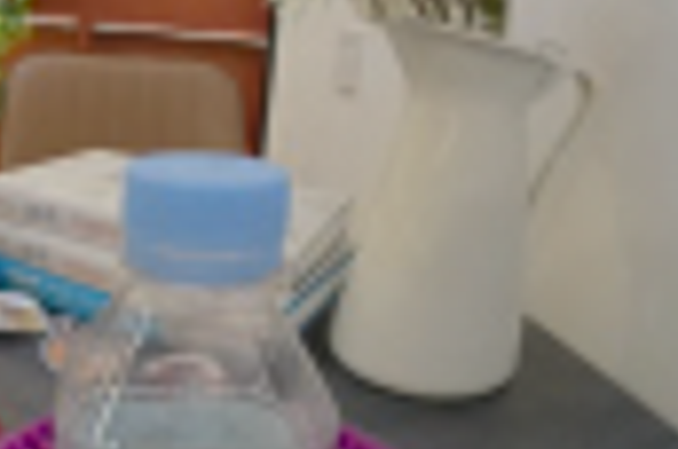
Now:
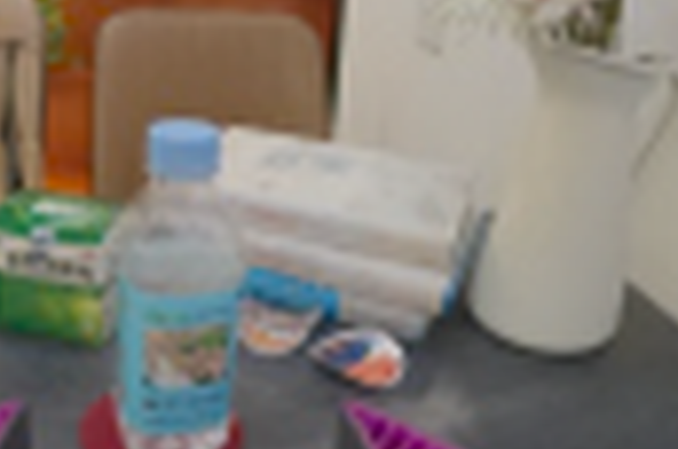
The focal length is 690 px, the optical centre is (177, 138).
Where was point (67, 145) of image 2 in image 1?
hidden
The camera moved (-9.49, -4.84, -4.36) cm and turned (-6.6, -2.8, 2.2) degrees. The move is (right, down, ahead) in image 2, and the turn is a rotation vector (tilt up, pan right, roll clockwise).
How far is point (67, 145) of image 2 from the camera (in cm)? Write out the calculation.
In image 1: hidden, so can't triangulate
Estimated depth ≈ 263.2 cm
